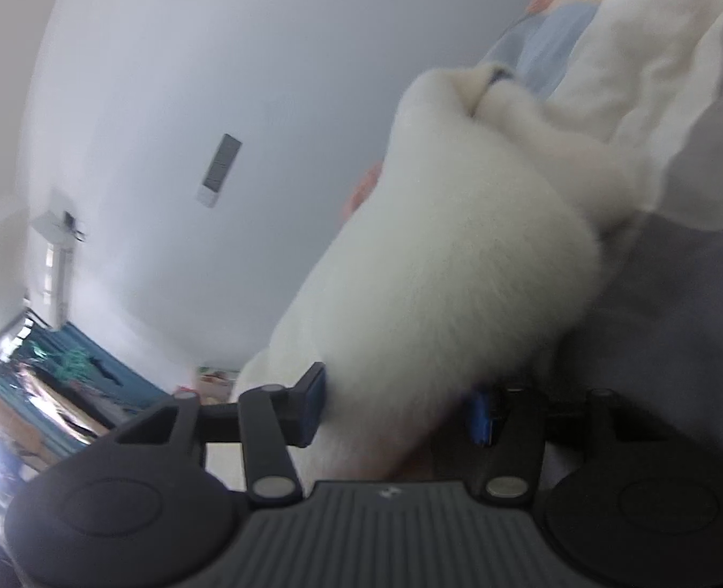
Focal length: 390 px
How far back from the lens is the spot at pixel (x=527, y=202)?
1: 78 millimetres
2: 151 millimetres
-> 1
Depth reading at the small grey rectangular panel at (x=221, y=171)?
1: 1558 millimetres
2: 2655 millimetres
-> 1
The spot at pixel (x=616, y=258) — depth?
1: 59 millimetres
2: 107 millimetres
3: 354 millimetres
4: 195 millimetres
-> 2
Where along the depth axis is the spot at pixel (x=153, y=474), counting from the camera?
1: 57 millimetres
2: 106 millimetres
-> 1
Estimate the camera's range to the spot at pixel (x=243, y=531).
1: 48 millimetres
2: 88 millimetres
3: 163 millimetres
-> 1
